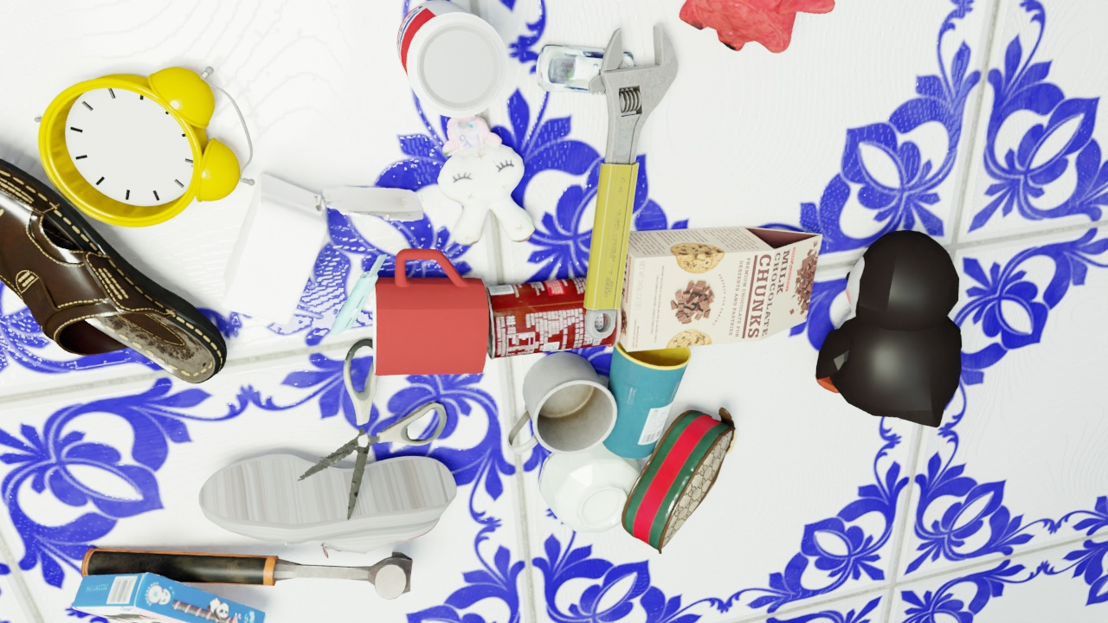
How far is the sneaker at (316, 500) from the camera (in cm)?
77.0
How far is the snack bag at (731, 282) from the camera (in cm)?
77.7
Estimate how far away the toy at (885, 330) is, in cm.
80.5
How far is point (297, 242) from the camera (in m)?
0.599
